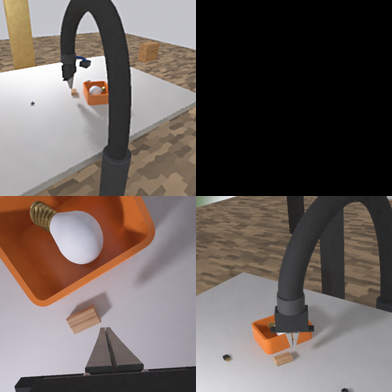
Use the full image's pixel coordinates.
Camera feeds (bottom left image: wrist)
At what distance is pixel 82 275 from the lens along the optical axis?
15.6 cm

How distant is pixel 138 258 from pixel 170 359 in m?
0.19

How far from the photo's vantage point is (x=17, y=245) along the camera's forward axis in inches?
5.37

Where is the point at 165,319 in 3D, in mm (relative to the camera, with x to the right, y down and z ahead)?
(117, 43, 168)

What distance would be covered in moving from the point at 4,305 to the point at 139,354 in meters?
0.25

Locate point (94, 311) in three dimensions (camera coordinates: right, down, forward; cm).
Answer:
(-0.6, 2.7, 15.0)

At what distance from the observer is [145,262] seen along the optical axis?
0.15m

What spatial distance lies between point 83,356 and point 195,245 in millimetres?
262

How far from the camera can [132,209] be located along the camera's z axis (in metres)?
0.11

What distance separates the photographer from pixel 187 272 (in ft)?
0.51

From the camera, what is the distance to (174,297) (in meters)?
0.16

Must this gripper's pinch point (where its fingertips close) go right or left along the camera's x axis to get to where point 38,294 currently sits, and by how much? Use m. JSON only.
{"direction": "left", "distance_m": 0.082}

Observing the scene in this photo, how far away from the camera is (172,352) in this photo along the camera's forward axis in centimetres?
17.7

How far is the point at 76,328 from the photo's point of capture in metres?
0.15

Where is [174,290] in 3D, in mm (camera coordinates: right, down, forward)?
(127, -7, 160)

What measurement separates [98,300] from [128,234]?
110 mm

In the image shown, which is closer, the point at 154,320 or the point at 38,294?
the point at 38,294

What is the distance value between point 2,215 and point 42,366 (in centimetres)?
23.7

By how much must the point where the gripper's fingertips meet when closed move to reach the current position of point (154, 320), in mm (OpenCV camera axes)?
(89, -3, 42)

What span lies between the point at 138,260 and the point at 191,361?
8.35 inches

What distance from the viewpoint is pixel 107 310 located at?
0.17 m
